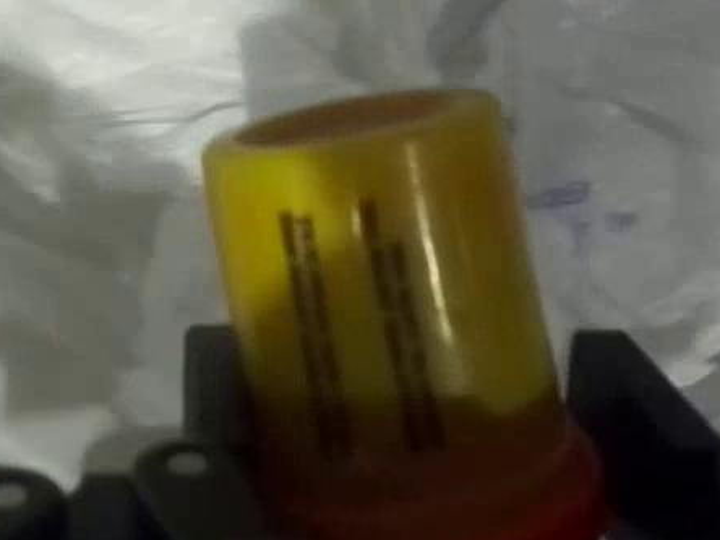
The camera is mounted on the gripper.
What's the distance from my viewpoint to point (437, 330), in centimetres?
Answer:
13.3
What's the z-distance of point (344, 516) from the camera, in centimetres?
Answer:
13.2
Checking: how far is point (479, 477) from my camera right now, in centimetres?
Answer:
13.5
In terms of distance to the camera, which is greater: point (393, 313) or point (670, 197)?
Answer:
point (670, 197)
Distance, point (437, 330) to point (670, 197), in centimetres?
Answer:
17.4
